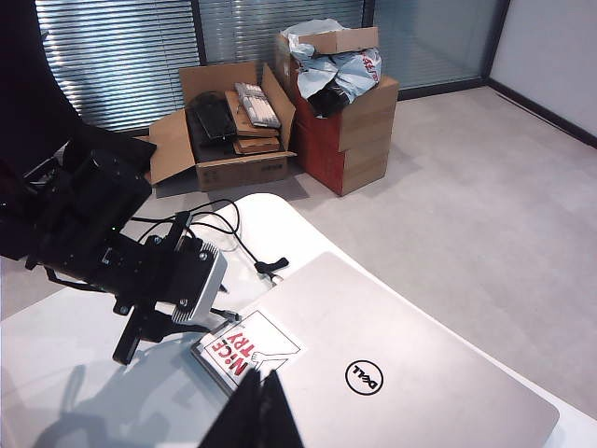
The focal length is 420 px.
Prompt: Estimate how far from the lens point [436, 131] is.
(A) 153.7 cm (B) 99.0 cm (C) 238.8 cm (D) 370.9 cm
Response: C

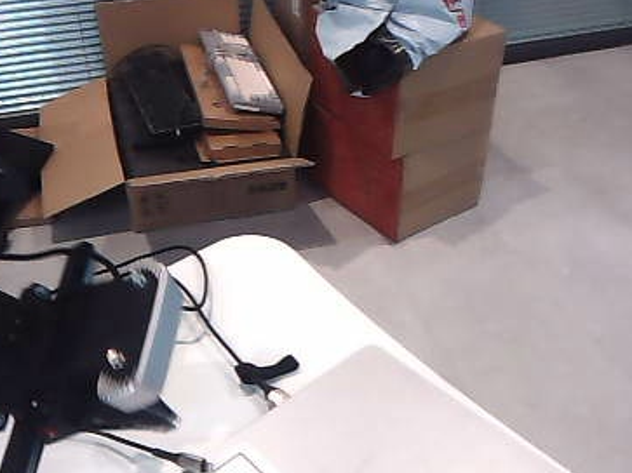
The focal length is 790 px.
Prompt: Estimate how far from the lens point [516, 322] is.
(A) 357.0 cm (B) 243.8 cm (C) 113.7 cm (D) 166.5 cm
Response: D

